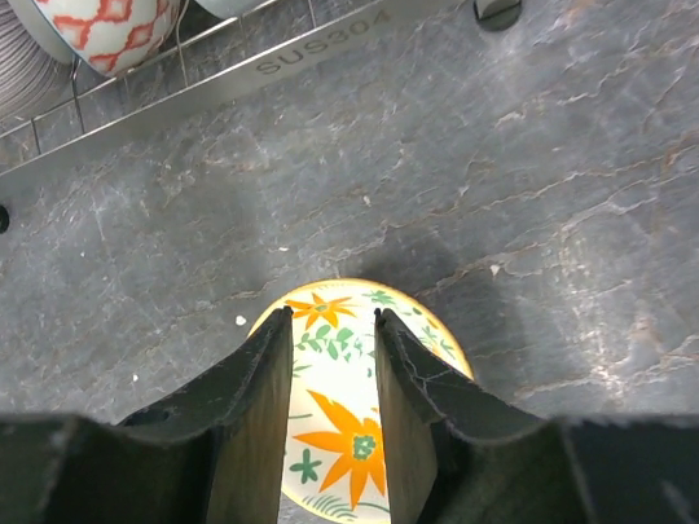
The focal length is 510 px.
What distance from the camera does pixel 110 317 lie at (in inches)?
13.91

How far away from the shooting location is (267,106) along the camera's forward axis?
0.994 ft

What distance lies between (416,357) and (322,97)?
22.0 cm

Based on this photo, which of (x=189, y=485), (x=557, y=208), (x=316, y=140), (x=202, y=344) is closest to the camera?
(x=189, y=485)

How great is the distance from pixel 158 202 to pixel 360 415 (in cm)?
19.0

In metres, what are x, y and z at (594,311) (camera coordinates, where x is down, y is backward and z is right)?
(0.025, -0.252, 0.122)

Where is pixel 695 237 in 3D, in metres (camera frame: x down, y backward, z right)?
(-0.011, -0.236, 0.161)

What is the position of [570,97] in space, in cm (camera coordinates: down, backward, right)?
(-8.1, -25.0, 10.8)

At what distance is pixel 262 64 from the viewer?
0.226 m

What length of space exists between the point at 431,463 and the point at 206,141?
0.966ft

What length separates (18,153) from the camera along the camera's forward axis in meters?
0.371

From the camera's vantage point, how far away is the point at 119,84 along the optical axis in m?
0.337

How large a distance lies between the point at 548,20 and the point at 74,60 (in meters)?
0.253

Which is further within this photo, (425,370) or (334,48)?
(334,48)

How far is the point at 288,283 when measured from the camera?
0.306m

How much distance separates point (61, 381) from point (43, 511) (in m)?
0.404

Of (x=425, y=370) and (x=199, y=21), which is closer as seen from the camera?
(x=425, y=370)

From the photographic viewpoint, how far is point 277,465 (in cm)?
10.2

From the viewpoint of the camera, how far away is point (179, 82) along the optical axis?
0.322 meters

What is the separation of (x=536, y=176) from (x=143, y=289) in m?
0.258

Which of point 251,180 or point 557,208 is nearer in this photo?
point 557,208

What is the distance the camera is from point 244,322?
0.318 meters

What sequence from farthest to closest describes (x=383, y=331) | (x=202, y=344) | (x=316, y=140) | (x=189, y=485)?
(x=202, y=344) → (x=316, y=140) → (x=383, y=331) → (x=189, y=485)
